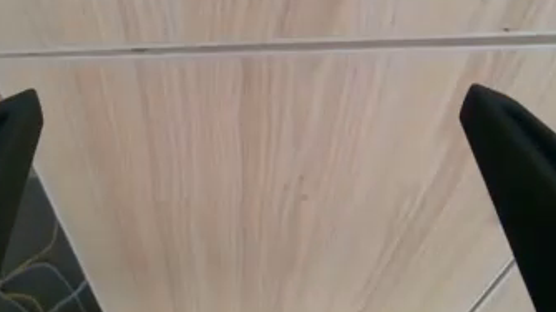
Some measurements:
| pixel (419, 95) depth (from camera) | 43.0 centimetres. |
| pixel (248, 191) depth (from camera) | 51.9 centimetres. |
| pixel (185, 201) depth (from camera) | 51.8 centimetres. |
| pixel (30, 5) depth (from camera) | 30.5 centimetres. |
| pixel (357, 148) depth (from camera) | 48.0 centimetres. |
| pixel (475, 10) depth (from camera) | 36.3 centimetres. |
